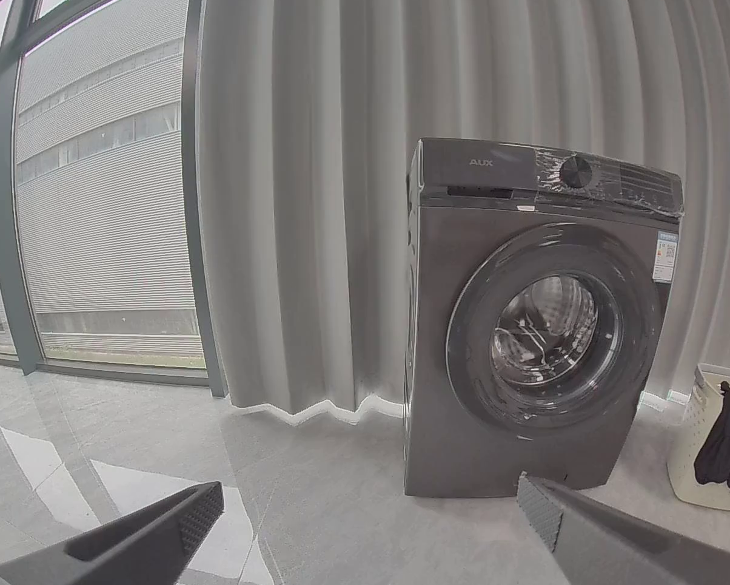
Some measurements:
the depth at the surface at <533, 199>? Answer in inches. 20.9 in
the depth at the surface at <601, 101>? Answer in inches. 32.8 in
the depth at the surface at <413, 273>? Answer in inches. 25.4 in
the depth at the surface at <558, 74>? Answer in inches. 33.9 in
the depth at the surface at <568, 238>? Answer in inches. 20.2 in
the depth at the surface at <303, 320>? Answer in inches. 41.3 in
